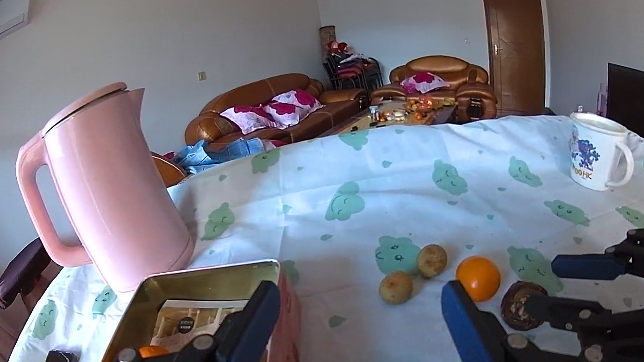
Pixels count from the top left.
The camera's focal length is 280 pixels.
> If this photo were rotated 90 degrees counterclockwise, would the small brown fruit at column 397, row 287 be above or below the white printed mug?
(A) below
(B) above
(A)
> If every pixel's x is replaced by image width minus x, does the orange at column 479, row 276 then sit to the left or right of the white printed mug?
(A) right
(B) left
(A)
> With a gradient filter shading the lower part of the frame, which of the white printed mug or the orange at column 479, row 276 receives heavier shading?
(A) the white printed mug
(B) the orange
(B)
